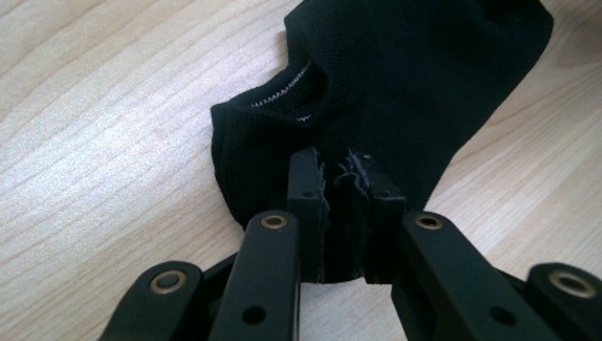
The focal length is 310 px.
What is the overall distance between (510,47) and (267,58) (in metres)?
0.101

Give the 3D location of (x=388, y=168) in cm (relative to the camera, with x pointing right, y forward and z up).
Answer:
(3.1, 11.1, 0.1)

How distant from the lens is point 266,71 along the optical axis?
118 millimetres

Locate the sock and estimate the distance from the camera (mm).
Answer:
(426, 78), 121 mm

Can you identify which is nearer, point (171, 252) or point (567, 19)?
point (171, 252)

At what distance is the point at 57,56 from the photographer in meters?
0.101

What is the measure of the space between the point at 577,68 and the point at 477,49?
0.259 ft

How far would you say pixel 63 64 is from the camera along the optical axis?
4.00 inches

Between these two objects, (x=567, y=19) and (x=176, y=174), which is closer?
(x=176, y=174)

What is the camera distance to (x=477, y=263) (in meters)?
0.059

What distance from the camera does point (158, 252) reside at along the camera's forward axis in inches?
4.03

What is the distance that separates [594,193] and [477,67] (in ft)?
0.309

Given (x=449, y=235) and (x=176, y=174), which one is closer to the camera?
(x=449, y=235)

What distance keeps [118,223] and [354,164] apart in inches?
3.09

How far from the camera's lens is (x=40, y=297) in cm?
9.3

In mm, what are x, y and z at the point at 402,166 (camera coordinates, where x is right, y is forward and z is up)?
(37, 113, 1)

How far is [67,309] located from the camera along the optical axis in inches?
3.72

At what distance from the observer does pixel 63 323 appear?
94 mm
